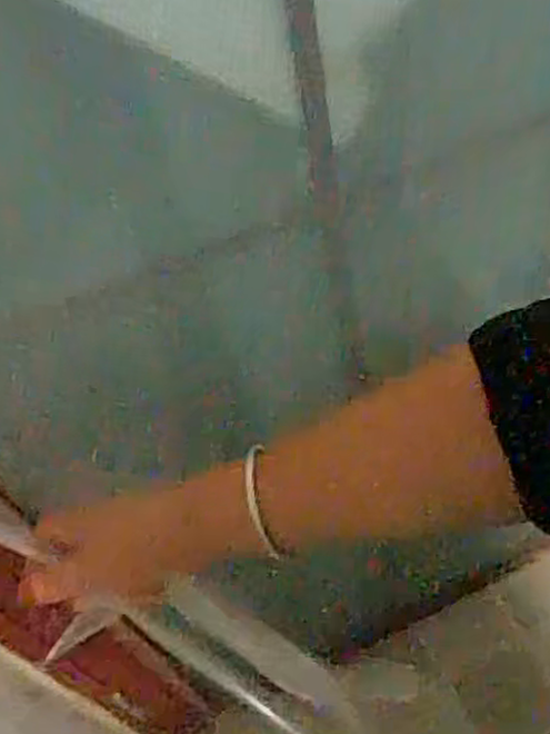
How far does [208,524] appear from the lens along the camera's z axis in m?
0.510

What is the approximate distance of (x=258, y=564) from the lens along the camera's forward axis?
1.648ft

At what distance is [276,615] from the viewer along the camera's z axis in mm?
503

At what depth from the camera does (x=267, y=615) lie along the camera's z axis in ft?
1.647

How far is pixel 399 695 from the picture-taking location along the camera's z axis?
1.635ft

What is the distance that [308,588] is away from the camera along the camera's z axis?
50.7 centimetres

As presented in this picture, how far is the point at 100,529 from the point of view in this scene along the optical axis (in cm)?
50.5

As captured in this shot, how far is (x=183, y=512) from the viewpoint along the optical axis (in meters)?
0.516
